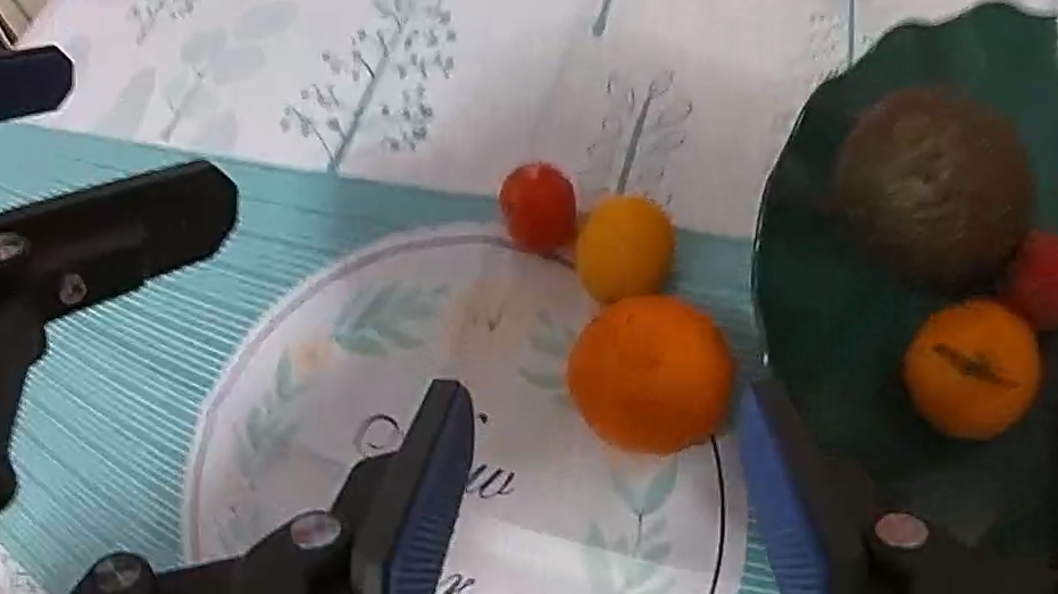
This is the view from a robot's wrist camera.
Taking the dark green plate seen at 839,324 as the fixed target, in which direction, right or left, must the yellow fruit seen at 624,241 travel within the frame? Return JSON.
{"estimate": "right"}
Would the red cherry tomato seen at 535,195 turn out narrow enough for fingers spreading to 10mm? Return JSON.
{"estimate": false}
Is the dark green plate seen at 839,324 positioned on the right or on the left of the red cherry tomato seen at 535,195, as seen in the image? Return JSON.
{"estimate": "right"}
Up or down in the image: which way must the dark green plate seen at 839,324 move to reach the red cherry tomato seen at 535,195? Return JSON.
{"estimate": "up"}
